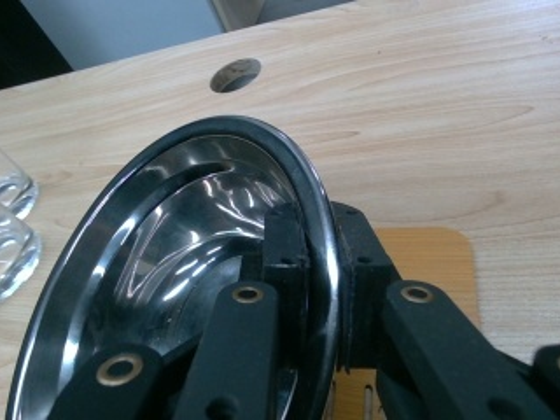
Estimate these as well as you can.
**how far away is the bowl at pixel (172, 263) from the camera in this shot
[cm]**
18.0

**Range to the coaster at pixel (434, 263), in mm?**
177

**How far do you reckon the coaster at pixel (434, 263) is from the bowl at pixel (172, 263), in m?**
0.123

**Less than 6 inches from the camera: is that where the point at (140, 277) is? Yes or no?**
No.

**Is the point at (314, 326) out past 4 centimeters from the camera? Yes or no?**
Yes.

